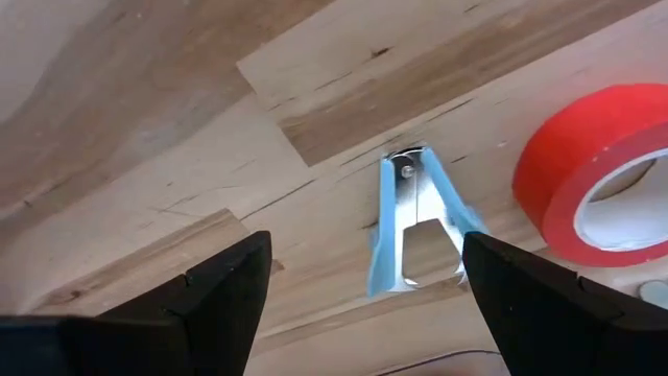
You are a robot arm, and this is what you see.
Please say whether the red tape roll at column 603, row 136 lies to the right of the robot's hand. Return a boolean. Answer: True
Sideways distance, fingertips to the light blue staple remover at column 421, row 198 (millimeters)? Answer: 23 right
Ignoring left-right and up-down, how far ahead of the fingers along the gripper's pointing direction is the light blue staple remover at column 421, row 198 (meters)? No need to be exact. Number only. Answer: 0.03
